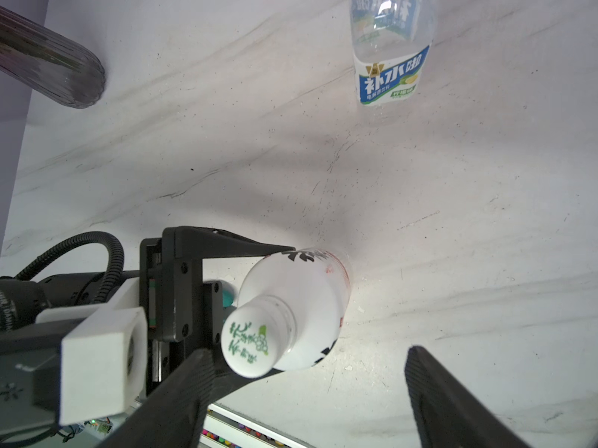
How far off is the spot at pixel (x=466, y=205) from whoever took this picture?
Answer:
About 303 millimeters
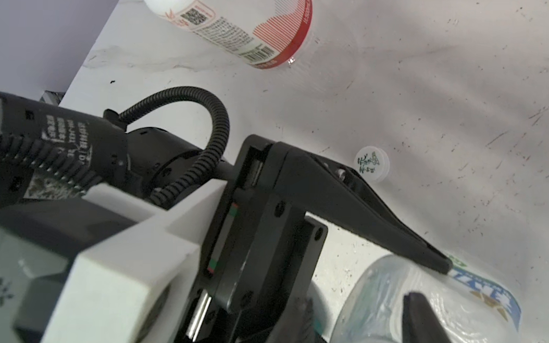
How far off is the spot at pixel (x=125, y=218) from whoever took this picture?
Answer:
About 124 millimeters
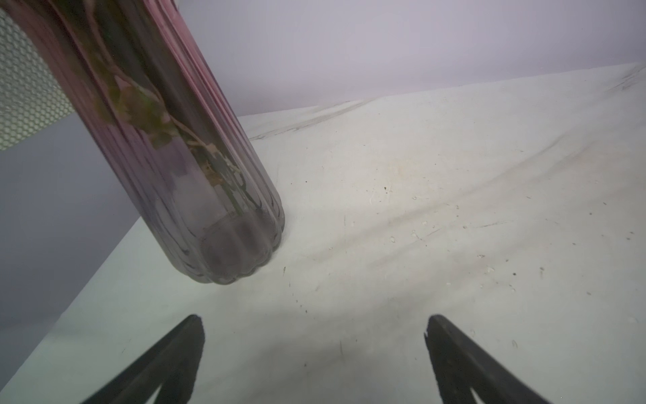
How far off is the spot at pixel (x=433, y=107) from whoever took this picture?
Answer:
About 334 millimeters
